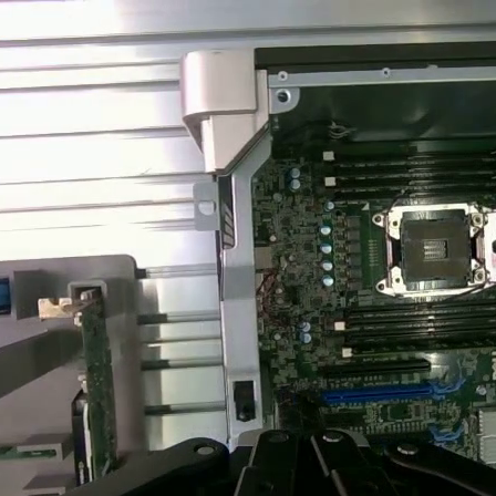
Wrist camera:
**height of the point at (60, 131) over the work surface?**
0.0 centimeters

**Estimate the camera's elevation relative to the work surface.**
37.6 centimeters

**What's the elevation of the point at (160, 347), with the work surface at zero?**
0.0 centimeters

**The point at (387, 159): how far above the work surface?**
1.9 centimeters

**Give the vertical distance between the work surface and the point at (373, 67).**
16.6 centimeters

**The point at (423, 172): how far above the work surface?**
1.8 centimeters

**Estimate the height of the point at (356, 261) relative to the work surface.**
2.2 centimeters

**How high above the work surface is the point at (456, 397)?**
1.5 centimeters

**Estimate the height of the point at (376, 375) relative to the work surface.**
1.9 centimeters

